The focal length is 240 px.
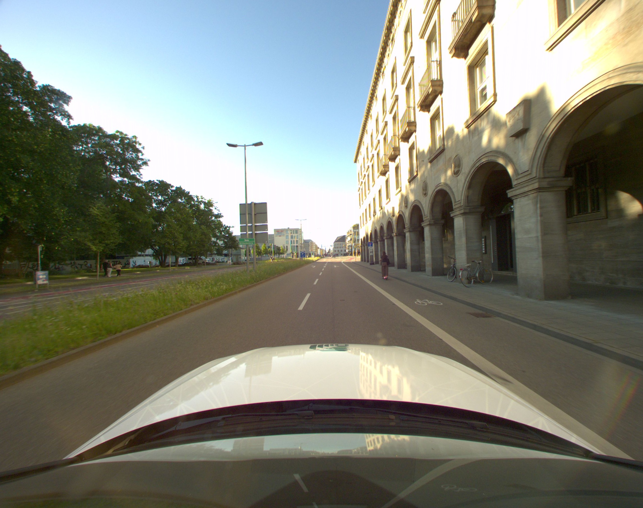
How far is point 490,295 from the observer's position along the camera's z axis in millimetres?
7515

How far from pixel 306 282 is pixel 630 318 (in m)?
11.1

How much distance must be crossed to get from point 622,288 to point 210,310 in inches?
483

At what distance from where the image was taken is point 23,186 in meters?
17.1

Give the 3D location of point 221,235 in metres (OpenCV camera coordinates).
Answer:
(-22.18, -3.59, 50.97)

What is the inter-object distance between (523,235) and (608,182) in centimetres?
388

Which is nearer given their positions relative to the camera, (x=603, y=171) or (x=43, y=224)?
(x=603, y=171)

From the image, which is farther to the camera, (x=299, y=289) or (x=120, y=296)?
(x=299, y=289)

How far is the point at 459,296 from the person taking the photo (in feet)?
25.9

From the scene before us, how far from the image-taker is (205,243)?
41.0 m

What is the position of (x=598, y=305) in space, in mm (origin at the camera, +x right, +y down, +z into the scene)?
(6405, 1240, 5661)

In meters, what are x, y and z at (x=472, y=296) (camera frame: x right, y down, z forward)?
(4.64, 1.37, 7.62)

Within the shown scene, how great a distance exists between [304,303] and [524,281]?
21.9 feet

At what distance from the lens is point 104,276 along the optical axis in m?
26.3

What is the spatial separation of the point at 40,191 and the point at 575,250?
1299 inches

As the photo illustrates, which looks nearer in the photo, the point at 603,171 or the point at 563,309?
the point at 563,309

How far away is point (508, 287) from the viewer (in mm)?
8597

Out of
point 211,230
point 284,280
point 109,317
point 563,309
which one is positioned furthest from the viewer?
point 211,230

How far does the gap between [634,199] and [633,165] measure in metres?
1.01

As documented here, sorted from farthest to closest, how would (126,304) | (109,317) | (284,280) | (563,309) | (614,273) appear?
1. (284,280)
2. (614,273)
3. (126,304)
4. (563,309)
5. (109,317)

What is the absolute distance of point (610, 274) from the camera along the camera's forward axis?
7957 millimetres

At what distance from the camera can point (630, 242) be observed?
7.43 m

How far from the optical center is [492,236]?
13438 mm
